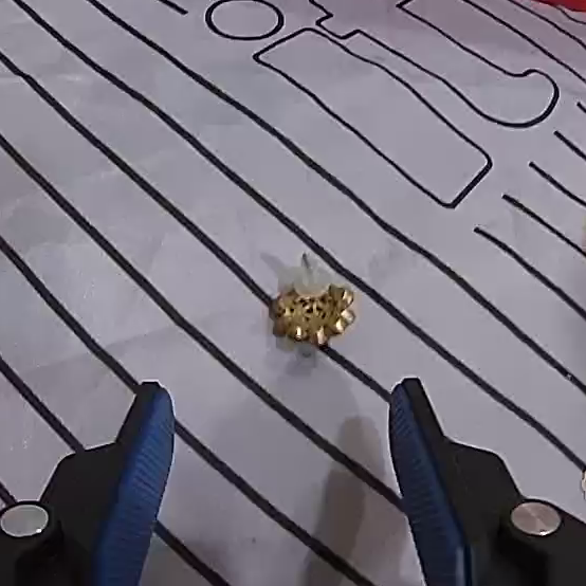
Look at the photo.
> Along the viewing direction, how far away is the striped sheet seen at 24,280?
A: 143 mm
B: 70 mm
A
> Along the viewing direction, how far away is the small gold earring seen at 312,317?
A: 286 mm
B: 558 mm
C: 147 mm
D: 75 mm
C
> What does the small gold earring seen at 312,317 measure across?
20 mm.
